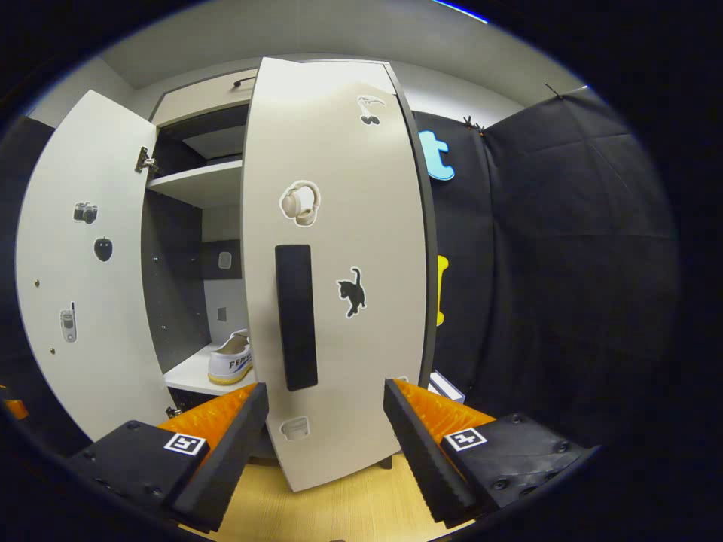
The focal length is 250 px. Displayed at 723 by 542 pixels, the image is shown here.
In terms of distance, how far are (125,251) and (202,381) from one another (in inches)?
12.11

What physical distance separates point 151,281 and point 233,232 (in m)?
0.286

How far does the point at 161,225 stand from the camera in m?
0.365

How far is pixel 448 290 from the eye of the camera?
2.931 ft

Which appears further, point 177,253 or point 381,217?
point 177,253

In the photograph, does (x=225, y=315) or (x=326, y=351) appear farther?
(x=225, y=315)

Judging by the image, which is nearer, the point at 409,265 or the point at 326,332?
the point at 326,332

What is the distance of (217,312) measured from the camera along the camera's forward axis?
0.568m

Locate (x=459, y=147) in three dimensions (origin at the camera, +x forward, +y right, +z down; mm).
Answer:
(923, 490, -647)

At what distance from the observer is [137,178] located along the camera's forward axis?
0.248m

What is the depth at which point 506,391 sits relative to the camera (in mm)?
761

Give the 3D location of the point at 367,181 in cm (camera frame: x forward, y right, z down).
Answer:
(30.6, 1.1, -13.6)

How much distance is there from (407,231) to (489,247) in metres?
0.799

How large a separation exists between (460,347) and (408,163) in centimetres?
87.9

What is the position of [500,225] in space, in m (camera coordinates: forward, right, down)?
(0.920, 0.625, -0.227)

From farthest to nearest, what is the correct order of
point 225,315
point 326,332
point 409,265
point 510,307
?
point 510,307, point 225,315, point 409,265, point 326,332

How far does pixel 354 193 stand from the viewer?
299 millimetres

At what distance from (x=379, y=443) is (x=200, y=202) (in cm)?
74.4

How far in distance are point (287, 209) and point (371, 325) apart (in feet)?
0.650

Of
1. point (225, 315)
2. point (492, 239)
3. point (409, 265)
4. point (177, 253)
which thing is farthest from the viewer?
point (492, 239)

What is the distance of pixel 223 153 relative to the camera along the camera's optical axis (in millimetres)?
519

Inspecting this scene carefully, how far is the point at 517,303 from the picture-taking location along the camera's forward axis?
824 millimetres

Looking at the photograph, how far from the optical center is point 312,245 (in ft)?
0.913
